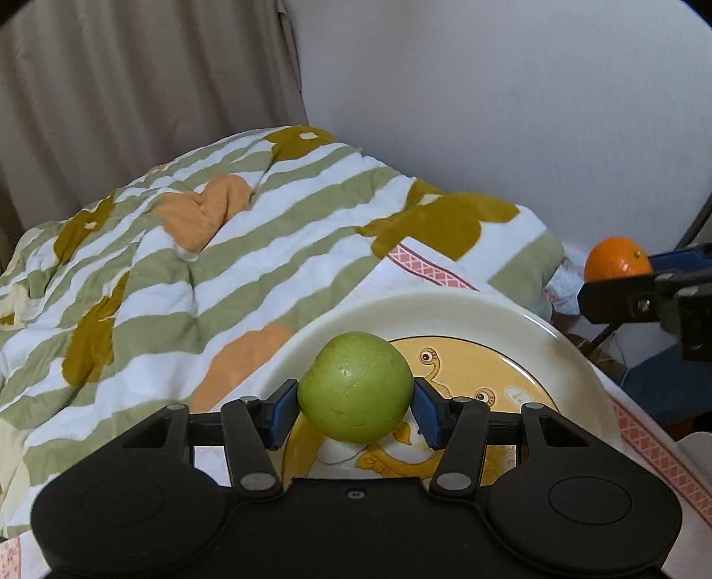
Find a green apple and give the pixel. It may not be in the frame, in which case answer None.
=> (355, 386)
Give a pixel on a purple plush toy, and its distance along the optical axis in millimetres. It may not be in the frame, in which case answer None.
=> None
